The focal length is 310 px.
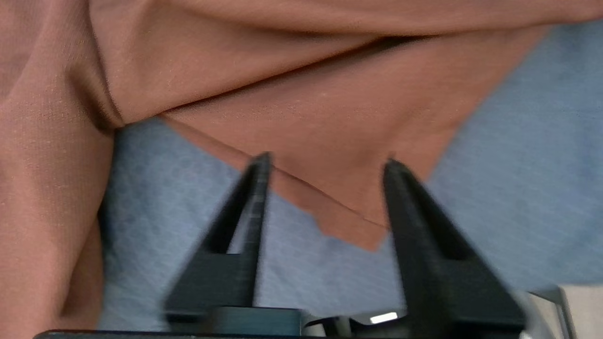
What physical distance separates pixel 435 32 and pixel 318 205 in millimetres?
108

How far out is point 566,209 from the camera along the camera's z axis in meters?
0.175

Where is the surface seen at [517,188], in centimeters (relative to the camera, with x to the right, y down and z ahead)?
(12.4, 0.7, 17.5)

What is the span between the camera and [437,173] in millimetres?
176

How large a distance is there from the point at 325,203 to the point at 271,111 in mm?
63

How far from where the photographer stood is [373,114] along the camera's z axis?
0.151 metres

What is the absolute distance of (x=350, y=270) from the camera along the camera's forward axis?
0.634 ft

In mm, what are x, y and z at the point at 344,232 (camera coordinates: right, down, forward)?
(26, 35, 188)

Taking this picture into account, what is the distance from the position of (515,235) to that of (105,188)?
235 millimetres

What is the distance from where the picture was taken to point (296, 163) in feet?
0.540

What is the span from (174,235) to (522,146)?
0.208 metres

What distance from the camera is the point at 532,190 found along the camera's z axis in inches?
6.87

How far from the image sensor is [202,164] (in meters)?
0.175

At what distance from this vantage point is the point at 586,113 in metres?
0.167

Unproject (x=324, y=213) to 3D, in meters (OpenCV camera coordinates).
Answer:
(0.014, 0.023, 0.184)

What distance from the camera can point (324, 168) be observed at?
0.167 meters

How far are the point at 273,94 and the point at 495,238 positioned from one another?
152 millimetres

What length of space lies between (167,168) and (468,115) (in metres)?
0.168
